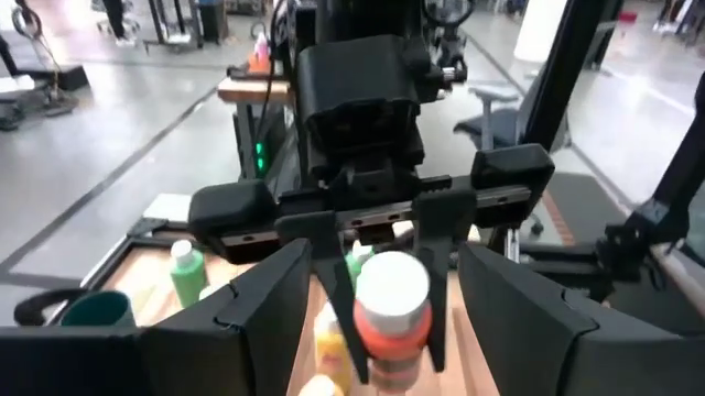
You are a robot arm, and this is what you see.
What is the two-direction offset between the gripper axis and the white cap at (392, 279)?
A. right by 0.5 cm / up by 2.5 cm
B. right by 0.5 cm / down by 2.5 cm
B
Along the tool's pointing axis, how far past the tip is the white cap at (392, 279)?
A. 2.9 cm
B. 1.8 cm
A
